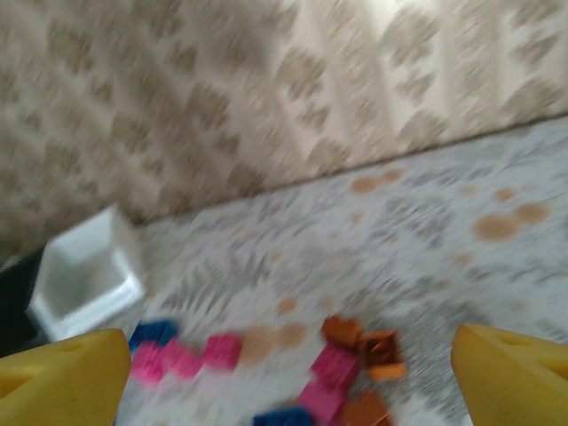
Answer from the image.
Q1. If a scanner read the photo column by column starting from the left, which would it reach first: the pink brick at (x=335, y=366) or the blue lego at (x=161, y=332)?
A1. the blue lego

Q2. Would the claim 'the pink brick at (x=335, y=366) sits to the left of the blue lego at (x=161, y=332) from the camera's view' be accurate?
A2. no

